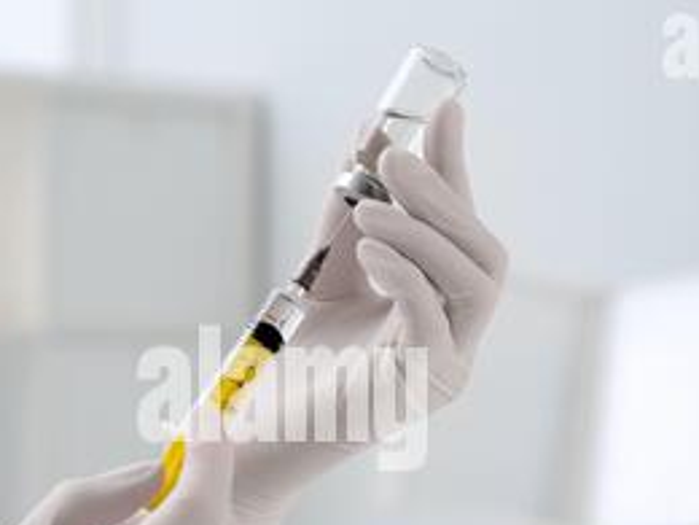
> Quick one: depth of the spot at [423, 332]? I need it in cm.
84.5 cm.
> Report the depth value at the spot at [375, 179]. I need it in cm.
84.4 cm.
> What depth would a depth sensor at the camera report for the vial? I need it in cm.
83.5 cm.
